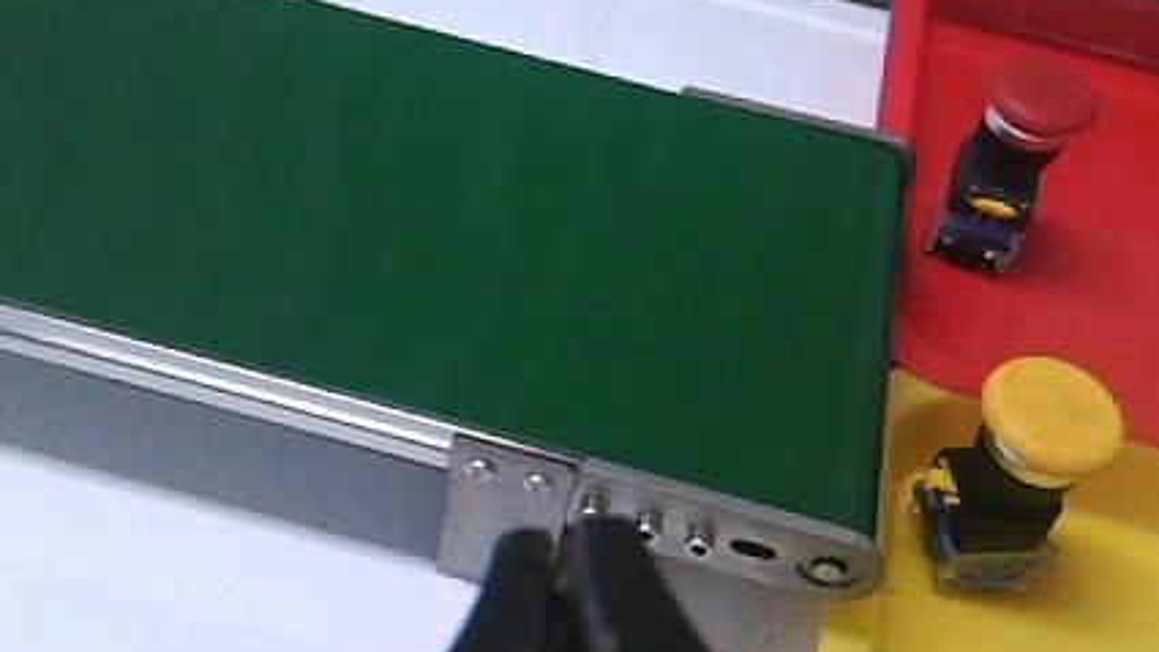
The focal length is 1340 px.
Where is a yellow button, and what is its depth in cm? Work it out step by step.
Pixel: (1054, 418)
Edge pixels: (985, 421), (1122, 421)
Apparent span = 1122 - 985 = 137 px
Physical span ≈ 3.6 cm
Depth = focal length · physical span / apparent span = 1340 · 3.6 / 137 = 35.2 cm
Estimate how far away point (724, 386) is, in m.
0.365
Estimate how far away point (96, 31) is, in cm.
42.5
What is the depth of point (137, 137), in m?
0.398
